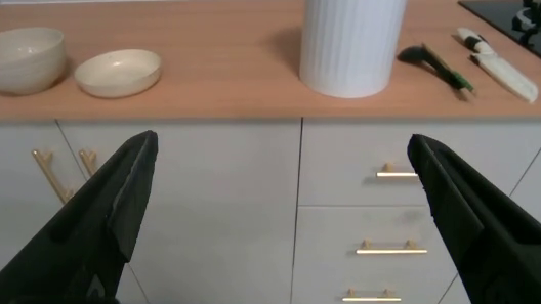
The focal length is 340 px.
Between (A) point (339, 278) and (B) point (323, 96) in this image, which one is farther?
(A) point (339, 278)

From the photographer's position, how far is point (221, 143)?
0.531m

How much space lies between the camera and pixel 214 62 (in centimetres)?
58.7

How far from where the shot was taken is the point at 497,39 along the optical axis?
2.167 ft

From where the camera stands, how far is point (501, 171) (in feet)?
1.895

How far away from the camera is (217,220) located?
674mm

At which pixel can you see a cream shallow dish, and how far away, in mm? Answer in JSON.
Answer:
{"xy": [118, 72], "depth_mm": 560}

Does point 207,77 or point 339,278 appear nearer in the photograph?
point 207,77

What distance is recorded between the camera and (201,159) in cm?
55.5

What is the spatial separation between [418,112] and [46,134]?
57.1 centimetres

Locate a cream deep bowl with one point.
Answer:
(13, 58)

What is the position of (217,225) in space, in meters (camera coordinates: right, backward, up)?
(-0.108, -0.685, -0.152)

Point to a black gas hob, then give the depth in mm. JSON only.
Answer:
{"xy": [539, 18], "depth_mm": 705}

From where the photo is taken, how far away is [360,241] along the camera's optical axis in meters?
0.711

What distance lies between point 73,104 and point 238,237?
0.406m

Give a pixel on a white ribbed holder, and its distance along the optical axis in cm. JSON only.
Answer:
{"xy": [354, 27], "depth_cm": 42.5}

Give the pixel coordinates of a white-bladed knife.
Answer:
(497, 63)

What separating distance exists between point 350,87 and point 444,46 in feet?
0.933

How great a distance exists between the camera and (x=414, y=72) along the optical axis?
0.550 metres

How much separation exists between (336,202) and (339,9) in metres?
0.345

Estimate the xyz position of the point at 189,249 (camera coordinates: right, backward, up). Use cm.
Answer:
(-18.4, -75.2, -22.1)

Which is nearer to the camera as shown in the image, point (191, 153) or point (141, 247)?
point (191, 153)
